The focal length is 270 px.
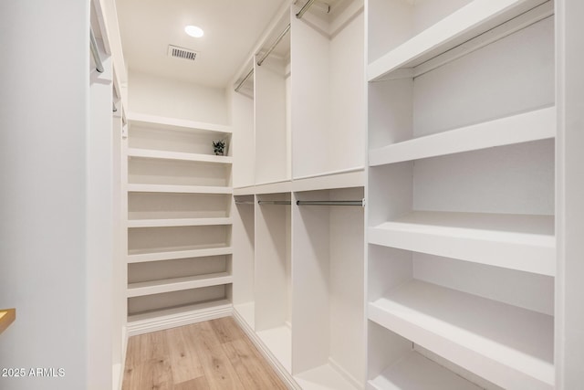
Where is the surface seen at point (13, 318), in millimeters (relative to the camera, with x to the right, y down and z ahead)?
(-610, 269, 595)

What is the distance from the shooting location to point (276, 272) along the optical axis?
2.43m

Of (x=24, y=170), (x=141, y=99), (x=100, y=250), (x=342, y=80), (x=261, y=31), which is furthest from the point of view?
(x=141, y=99)

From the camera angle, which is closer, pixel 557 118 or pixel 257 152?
pixel 557 118

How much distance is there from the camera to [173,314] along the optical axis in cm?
268

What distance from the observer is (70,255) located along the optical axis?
75cm

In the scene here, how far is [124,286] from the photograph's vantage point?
227 cm

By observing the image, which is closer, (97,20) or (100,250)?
(97,20)

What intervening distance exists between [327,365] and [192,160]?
2.15m

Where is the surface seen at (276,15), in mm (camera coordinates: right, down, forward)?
(-115, -1290, 1961)

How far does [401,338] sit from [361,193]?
786mm

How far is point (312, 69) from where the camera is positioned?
70.2 inches

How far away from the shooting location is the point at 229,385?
178 cm

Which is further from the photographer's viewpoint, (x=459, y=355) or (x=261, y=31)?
(x=261, y=31)

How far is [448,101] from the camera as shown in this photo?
108 centimetres

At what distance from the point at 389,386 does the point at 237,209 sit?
7.10 feet

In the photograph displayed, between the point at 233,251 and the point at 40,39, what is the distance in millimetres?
2353

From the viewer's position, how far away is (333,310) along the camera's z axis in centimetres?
187

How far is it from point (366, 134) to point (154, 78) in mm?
2640

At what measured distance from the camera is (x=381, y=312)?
1.02 metres

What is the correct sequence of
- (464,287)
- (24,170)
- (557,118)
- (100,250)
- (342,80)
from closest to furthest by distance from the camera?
(557,118)
(24,170)
(464,287)
(100,250)
(342,80)

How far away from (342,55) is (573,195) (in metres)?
1.50

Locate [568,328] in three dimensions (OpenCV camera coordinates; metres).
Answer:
(0.58, 0.28, 0.56)
